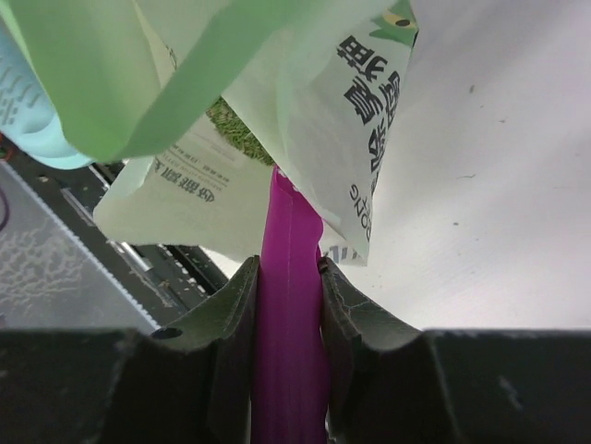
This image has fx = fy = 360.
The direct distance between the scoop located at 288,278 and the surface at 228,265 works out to 376 mm.
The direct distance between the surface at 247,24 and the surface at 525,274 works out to 382 mm.
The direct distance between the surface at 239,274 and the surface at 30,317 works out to 714 mm.
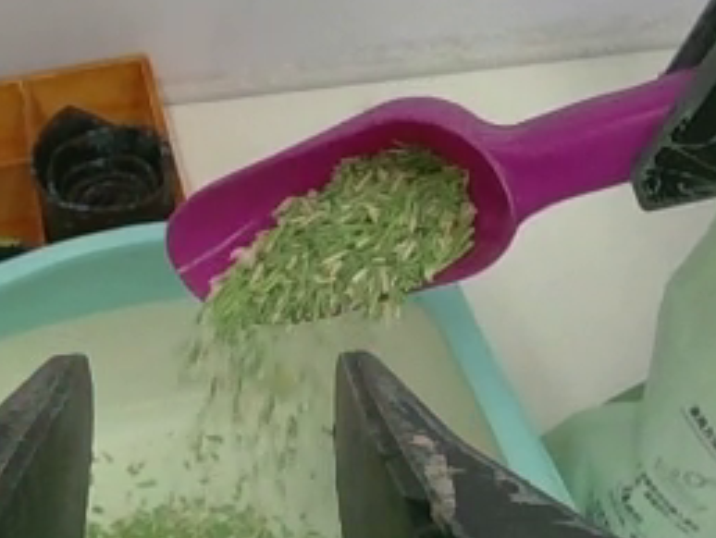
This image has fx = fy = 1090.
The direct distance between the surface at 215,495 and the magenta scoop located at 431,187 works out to 297 mm.
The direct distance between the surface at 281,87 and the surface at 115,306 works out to 307 mm.
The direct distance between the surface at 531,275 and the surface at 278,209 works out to 367 mm.
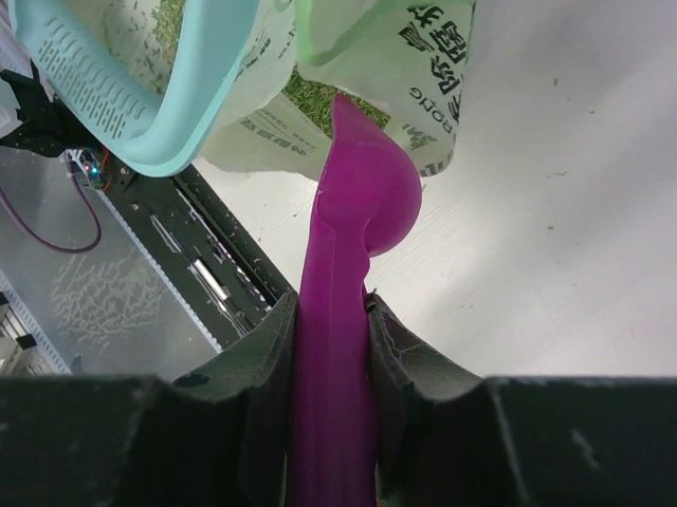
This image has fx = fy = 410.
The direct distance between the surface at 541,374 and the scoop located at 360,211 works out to 356 mm.
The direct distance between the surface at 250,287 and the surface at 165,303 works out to 165 mm.
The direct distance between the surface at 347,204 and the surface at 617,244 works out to 326 mm.
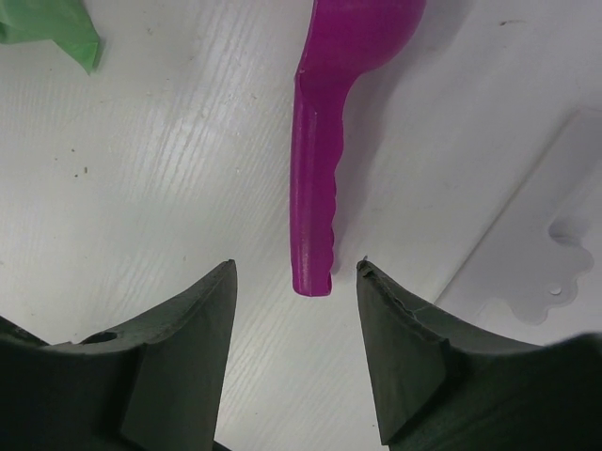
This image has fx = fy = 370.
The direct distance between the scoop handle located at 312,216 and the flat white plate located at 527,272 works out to 110 mm.
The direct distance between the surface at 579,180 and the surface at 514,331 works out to 88 mm.
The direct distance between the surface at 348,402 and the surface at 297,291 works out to 102 mm.
